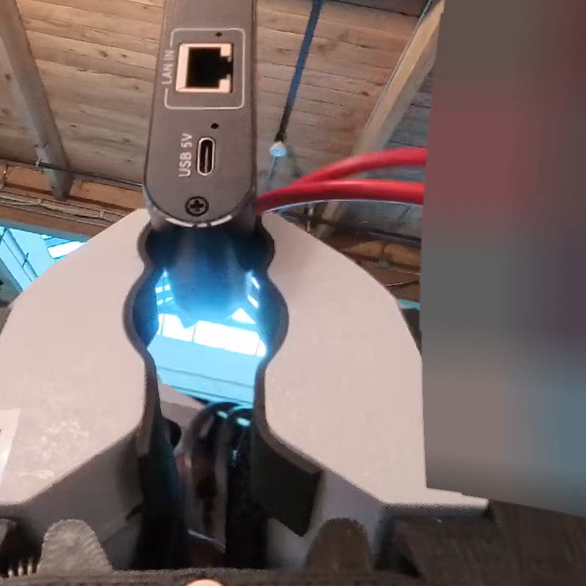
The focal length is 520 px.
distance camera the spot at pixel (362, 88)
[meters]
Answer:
I'd say 3.393 meters.
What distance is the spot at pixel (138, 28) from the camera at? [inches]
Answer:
It's 120.6 inches away.
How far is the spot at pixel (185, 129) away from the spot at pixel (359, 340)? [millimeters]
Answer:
Around 55 millimeters, point to point.
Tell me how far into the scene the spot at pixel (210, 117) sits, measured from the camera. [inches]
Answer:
About 4.1 inches from the camera.
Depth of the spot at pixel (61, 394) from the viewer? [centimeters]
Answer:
I'd estimate 7.4 centimeters.
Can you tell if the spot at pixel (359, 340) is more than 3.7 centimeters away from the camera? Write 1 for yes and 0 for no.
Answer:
1
